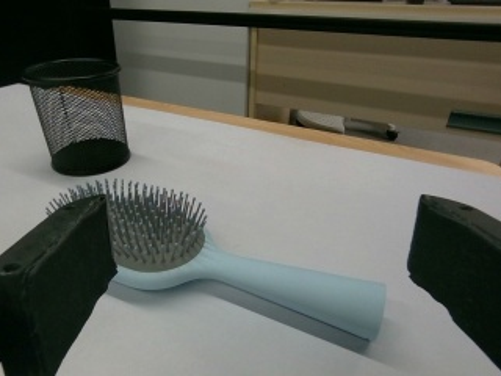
If this photo were flipped vertically, top to bottom, would the hairbrush be on the left or right side of the cup?
Right.

From the camera's view, the hairbrush is not on which side of the cup: left or right?
Left.

